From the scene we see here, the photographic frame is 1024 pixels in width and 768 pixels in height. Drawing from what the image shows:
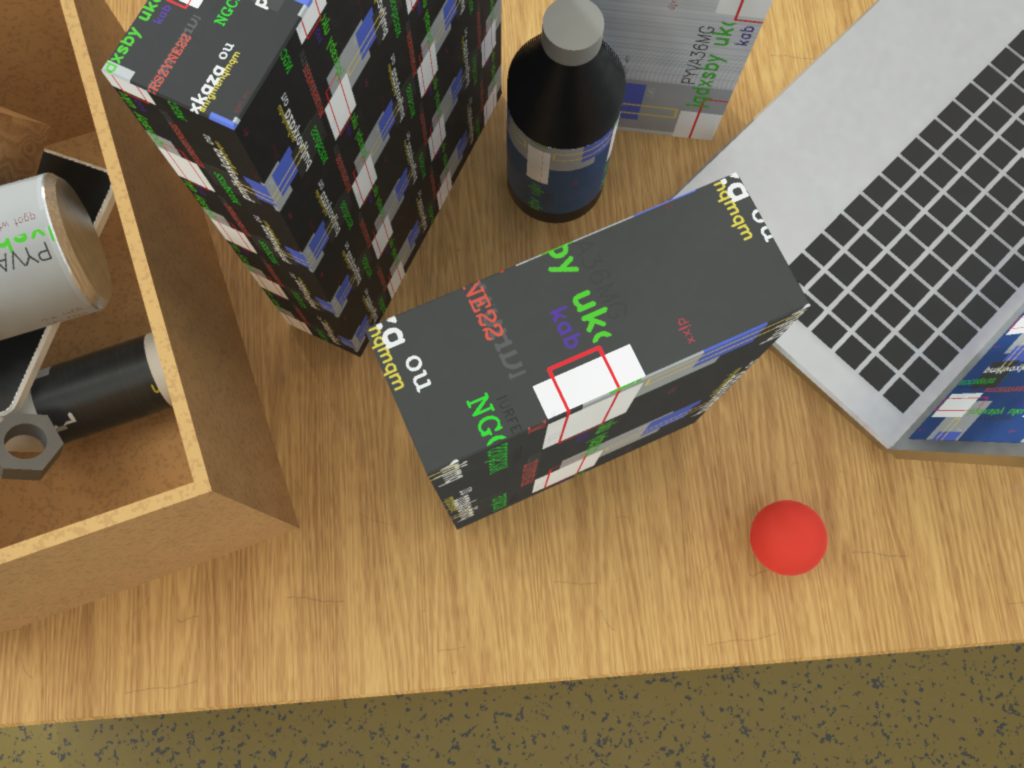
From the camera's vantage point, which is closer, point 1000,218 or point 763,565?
point 763,565

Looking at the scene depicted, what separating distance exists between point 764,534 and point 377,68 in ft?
1.05

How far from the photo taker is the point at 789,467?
561mm

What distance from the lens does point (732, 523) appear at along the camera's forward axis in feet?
1.81

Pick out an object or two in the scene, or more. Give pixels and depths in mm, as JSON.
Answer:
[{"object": "box", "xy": [587, 348], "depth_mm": 346}, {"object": "nut", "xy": [33, 429], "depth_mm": 507}]

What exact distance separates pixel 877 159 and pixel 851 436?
18.3cm

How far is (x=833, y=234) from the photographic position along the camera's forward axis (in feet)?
1.92

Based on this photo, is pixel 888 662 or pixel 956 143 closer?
pixel 956 143

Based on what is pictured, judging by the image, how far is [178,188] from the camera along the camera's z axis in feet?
1.77

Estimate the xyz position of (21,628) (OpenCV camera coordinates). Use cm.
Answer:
(-28.4, 14.1, 53.4)

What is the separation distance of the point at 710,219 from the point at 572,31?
145 mm

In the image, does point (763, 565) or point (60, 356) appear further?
point (60, 356)

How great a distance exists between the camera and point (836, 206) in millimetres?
590

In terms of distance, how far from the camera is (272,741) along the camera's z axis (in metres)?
1.24

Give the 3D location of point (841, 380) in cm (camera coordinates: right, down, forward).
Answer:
(20.0, -0.2, 56.2)

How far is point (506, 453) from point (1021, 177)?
432 mm

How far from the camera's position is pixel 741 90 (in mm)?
623

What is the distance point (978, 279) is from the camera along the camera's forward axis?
1.895 feet
